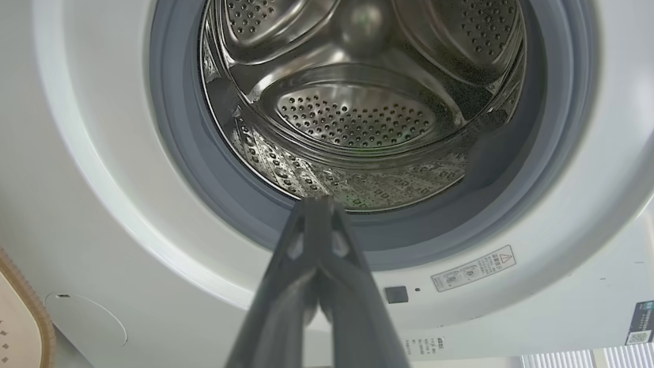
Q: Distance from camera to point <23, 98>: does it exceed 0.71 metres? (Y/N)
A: N
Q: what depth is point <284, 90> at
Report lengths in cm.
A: 72.8 centimetres
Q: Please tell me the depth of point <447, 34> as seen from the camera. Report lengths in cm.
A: 62.3 centimetres
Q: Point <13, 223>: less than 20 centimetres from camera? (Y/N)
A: N
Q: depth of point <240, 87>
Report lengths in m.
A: 0.730 metres
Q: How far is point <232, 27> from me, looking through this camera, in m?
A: 0.676 metres
